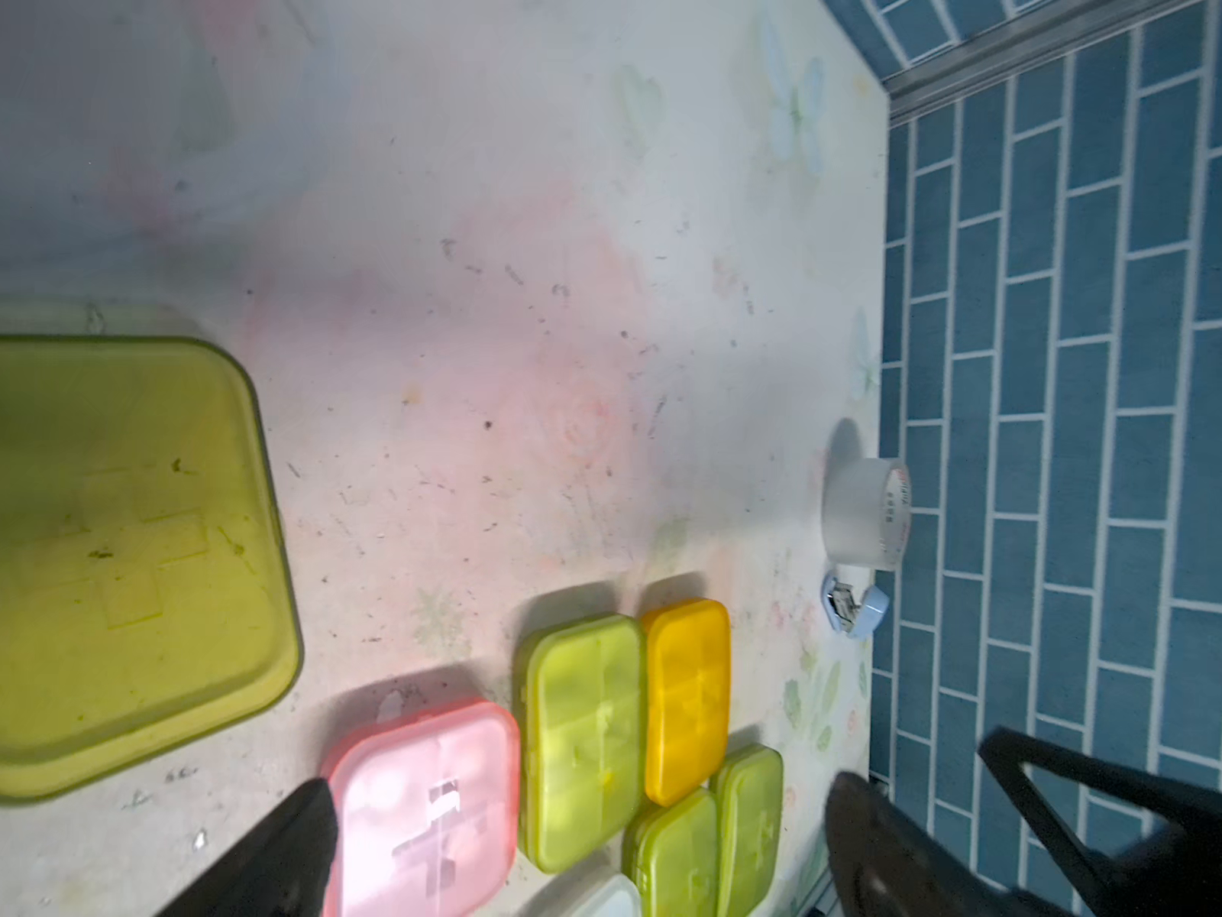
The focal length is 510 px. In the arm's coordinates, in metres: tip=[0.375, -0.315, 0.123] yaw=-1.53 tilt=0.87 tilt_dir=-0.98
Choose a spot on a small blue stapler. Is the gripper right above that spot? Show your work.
Small blue stapler: pixel (854, 608)
Going straight down, the gripper lands at: (347, 638)
Gap right in the picture ≈ 0.433 m
Gap up in the picture ≈ -0.072 m (measured parallel to the ground, though from here the point appears above the landing spot)
Picture right, in the arm's axes = (cos(yaw), sin(yaw)) = (cos(-1.53), sin(-1.53)) = (0.041, -0.999)
Picture up, in the arm's axes = (-sin(yaw), cos(yaw)) = (0.999, 0.041)
Move = gap right × picture right + gap up × picture up = 0.433 × (0.041, -0.999) + (-0.072) × (0.999, 0.041) = (-0.054, -0.436) m
Target = tip + move = (0.375, -0.315) + (-0.054, -0.436) = (0.321, -0.751) m
Distance to move = √((-0.054)² + (-0.436)²) = 0.439 m
Lined up (within 0.02 m)? 0.439 ≥ 0.02, so no
